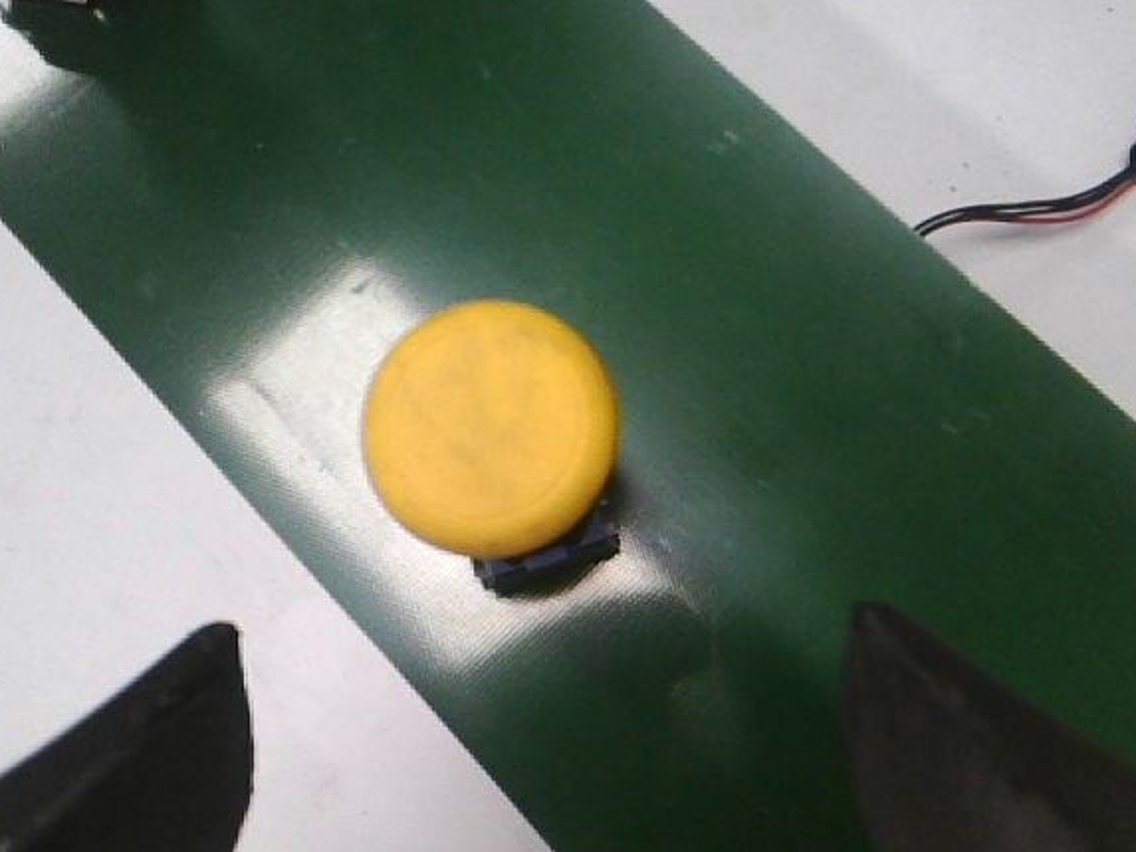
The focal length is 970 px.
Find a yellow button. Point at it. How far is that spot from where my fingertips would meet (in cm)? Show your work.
Where the fingertips would meet: pixel (564, 690), depth ≈ 11.7 cm
Yellow button: pixel (490, 430), depth ≈ 14.8 cm
Ahead = object depth - fingertip depth = 14.8 - 11.7 = 3.1 cm
Right of the fingertips ≈ -1.0 cm
Down from the fingertips ≈ -3.1 cm
Total distance = √(ahead² + right² + down²) = √(3.1² + (-1.0)² + (-3.1)²) = 4.5 cm
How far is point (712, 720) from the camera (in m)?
0.201
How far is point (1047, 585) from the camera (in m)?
0.199
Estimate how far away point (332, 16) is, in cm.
24.4
